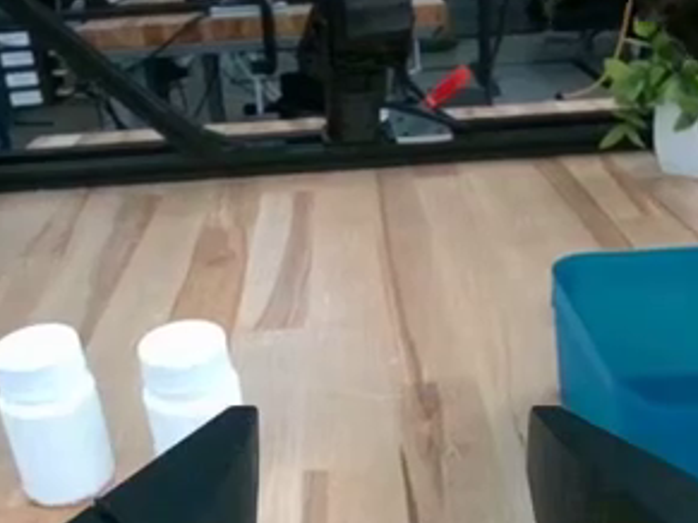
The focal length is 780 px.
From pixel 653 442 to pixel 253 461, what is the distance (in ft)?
0.710

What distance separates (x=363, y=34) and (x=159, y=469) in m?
0.607

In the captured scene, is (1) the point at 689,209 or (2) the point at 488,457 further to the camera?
(1) the point at 689,209

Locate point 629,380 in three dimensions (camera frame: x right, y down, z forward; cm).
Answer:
(14.2, 6.0, 39.5)

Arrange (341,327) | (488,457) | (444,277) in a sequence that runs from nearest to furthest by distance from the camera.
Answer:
1. (488,457)
2. (341,327)
3. (444,277)

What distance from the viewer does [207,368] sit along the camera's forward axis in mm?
307

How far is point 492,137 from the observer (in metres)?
0.723

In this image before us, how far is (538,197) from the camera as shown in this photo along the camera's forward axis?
63.4cm

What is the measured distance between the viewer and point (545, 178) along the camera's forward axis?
2.208ft

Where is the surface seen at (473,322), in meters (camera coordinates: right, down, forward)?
(0.073, 0.036, 0.460)

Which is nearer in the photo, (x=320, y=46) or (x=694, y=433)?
(x=694, y=433)

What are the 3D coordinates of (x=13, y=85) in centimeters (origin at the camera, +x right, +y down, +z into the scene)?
(-72.8, -38.0, 170.1)

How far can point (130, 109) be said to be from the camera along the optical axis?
71.2 cm

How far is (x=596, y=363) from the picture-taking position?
0.996 ft

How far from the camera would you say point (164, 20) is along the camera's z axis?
1.666 m

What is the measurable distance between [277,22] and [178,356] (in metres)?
1.463

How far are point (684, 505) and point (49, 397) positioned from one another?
0.943 ft

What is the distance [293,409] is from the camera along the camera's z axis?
0.392 m

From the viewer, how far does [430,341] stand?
0.443 metres

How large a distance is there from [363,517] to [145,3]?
1.659 meters

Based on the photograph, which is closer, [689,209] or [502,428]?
[502,428]

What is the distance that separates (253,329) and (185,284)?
0.286 feet

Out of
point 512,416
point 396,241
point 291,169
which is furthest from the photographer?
point 291,169
